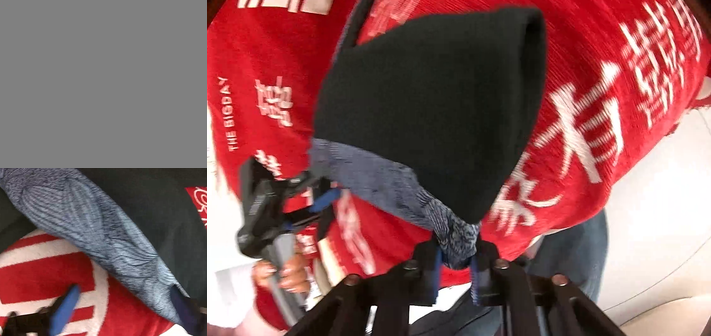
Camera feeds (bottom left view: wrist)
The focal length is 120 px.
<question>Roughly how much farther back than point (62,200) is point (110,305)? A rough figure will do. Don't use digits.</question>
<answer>Five centimetres</answer>
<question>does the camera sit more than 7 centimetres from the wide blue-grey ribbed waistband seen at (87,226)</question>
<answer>Yes</answer>
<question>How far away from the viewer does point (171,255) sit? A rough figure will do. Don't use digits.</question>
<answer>Fourteen centimetres</answer>
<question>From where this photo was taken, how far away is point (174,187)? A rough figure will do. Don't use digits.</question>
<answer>Fifteen centimetres</answer>
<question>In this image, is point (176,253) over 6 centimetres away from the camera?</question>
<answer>Yes</answer>
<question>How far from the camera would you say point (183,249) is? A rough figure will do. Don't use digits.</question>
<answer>Fourteen centimetres</answer>
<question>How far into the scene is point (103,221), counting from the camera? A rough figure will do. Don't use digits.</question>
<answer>Ten centimetres</answer>
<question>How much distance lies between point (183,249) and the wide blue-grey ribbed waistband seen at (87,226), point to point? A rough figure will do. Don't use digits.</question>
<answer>Thirteen centimetres</answer>
